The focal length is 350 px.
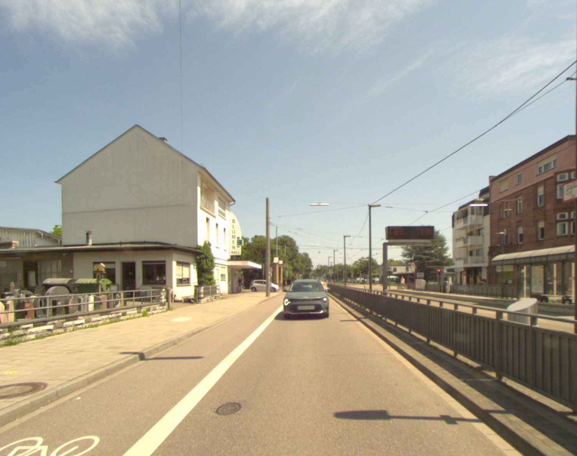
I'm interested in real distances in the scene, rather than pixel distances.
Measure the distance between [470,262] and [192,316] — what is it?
42.8 m

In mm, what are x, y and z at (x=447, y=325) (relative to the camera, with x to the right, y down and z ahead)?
(2905, 1773, 6101)

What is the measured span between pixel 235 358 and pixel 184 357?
4.00 feet

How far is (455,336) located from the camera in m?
5.79

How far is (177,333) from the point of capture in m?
10.6

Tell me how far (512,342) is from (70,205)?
3447 centimetres

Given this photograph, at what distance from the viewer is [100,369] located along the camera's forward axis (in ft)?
20.6

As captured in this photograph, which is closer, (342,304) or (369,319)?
(369,319)

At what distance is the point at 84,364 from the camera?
21.8 ft

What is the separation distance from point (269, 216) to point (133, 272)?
12566 mm

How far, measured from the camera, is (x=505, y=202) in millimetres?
42850

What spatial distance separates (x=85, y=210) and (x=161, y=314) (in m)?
19.8

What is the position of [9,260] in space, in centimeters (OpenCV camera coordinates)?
(-1930, 241, 2509)

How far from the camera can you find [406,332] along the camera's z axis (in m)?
8.72

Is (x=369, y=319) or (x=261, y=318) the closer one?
(x=369, y=319)

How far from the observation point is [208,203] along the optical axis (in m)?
30.3

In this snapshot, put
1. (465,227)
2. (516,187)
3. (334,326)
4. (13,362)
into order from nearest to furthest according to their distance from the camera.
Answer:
1. (13,362)
2. (334,326)
3. (516,187)
4. (465,227)

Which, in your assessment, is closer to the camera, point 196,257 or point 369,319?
point 369,319

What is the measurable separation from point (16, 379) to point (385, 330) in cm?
833

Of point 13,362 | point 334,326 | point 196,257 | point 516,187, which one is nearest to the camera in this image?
point 13,362

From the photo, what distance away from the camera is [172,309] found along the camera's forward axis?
55.8 feet

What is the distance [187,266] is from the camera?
2461 centimetres

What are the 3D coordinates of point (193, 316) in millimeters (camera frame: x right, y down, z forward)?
(-4193, 3973, 15348)
